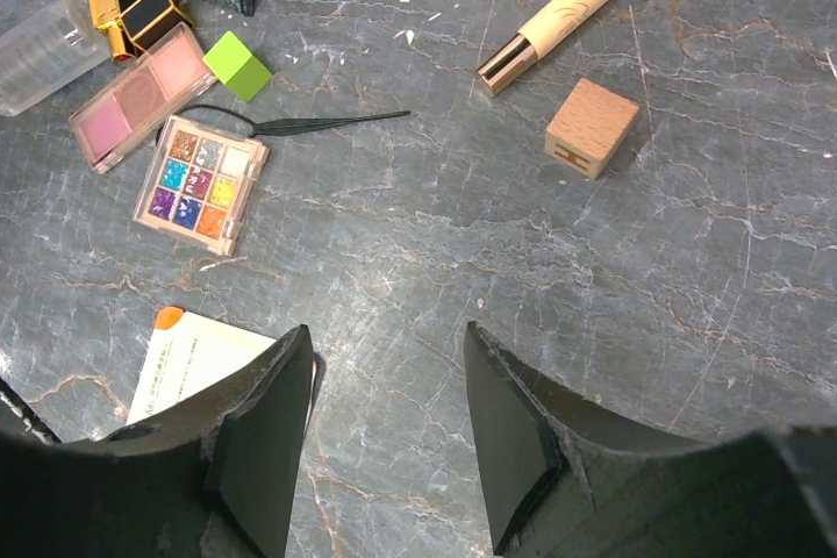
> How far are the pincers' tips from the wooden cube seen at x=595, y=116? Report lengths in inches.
6.0 inches
